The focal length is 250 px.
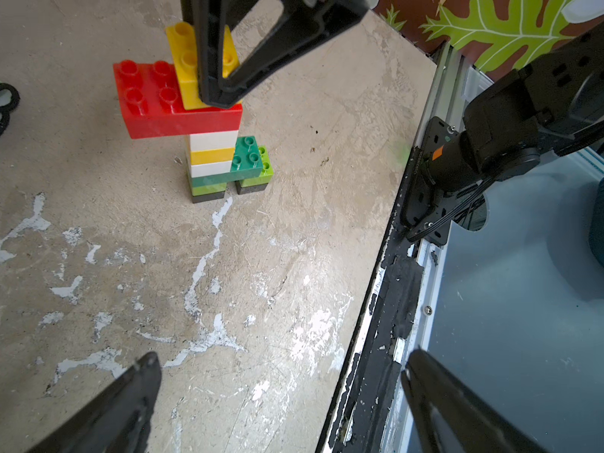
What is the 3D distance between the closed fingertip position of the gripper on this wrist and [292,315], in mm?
172

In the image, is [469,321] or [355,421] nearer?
[355,421]

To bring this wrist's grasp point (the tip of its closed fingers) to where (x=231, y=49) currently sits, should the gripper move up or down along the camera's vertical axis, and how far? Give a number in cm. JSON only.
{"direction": "up", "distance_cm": 13.2}

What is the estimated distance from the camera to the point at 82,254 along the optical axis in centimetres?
20.9

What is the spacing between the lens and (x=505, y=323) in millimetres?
369

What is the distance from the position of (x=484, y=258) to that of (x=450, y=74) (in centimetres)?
33.1

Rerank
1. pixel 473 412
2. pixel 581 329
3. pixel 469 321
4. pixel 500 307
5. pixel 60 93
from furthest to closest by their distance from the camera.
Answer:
pixel 581 329, pixel 500 307, pixel 469 321, pixel 60 93, pixel 473 412

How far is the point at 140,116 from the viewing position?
0.125 meters

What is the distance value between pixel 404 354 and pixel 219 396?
20.3cm

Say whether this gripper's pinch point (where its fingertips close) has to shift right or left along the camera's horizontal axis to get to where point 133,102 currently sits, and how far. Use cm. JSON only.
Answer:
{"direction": "left", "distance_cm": 8.1}

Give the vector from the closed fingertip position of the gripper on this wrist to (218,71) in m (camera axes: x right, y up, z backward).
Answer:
(-0.032, 0.113, -0.014)

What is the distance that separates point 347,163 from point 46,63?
0.341 metres

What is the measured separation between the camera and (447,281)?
1.149 ft

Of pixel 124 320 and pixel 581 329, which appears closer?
pixel 124 320

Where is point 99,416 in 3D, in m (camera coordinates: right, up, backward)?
(-0.053, -0.046, -0.064)

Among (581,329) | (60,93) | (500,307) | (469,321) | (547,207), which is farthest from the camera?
(547,207)

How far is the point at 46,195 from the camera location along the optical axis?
0.209 meters

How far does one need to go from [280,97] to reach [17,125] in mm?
267

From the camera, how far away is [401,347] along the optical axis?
11.85 inches

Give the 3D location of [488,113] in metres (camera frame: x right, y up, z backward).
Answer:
(0.199, 0.114, -0.284)

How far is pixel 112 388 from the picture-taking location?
72 mm

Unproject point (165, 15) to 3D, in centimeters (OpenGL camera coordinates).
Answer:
(-16.9, 24.3, -29.9)

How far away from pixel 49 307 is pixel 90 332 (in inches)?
1.43

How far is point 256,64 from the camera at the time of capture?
0.379 ft

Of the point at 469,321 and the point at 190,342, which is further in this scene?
the point at 469,321

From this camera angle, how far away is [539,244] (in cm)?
44.5

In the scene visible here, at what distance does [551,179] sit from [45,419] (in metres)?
0.780
